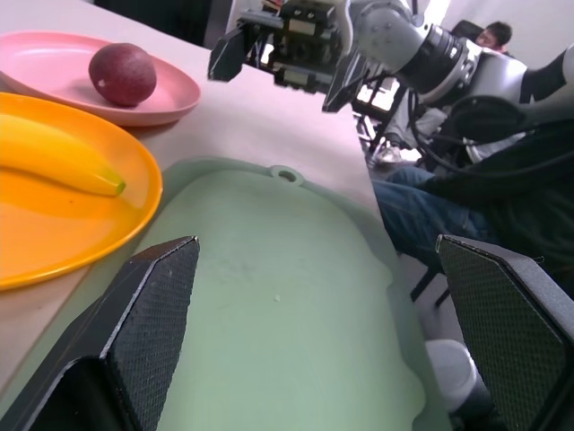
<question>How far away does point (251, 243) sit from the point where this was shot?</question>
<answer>10in</answer>
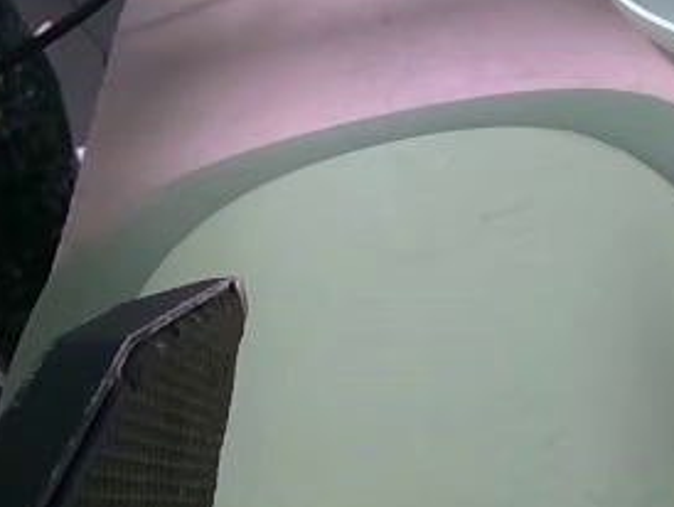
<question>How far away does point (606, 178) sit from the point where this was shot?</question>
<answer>10in</answer>
